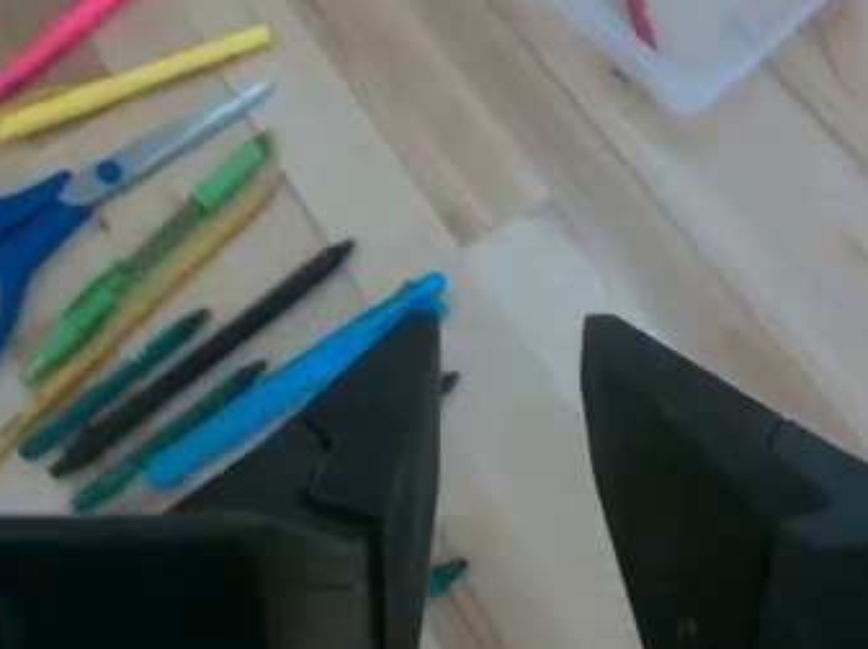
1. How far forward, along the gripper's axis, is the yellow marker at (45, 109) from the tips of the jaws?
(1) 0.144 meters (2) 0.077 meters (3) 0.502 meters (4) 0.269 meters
4
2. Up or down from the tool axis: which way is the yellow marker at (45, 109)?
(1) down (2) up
1
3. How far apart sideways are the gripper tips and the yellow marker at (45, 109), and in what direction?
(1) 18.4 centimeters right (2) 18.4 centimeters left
2
